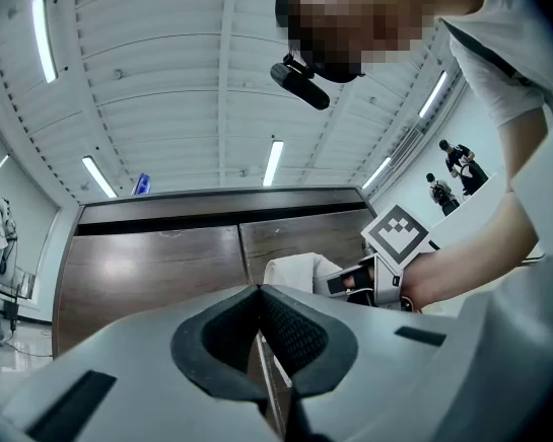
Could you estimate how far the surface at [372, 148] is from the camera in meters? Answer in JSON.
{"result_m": 3.49}

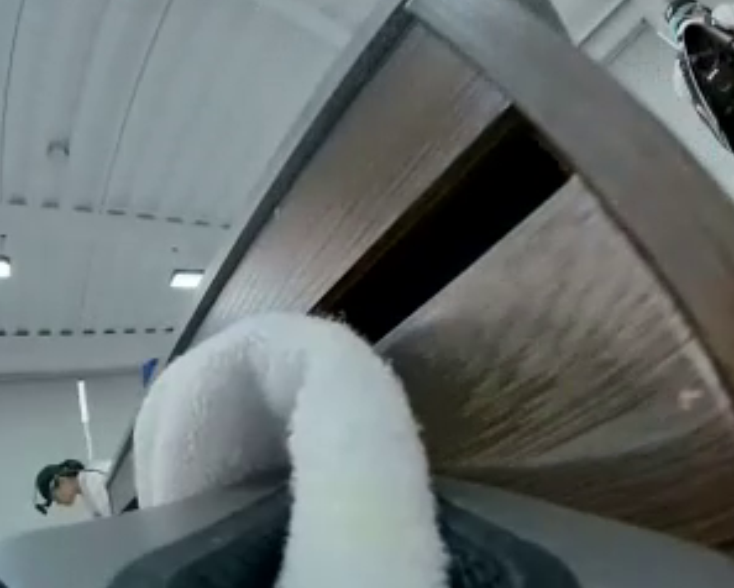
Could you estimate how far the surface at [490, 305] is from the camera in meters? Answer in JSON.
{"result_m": 0.09}

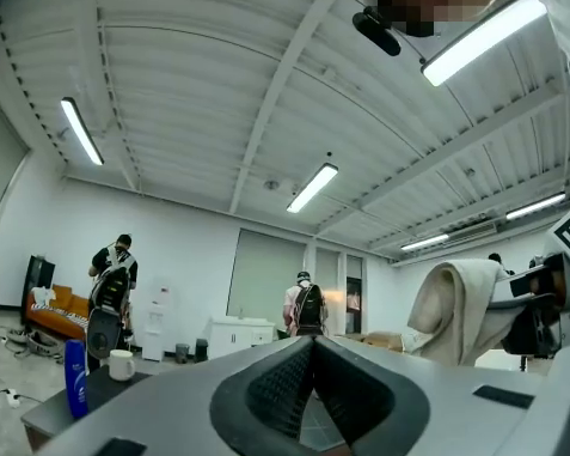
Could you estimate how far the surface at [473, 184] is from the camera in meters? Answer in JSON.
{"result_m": 1.98}

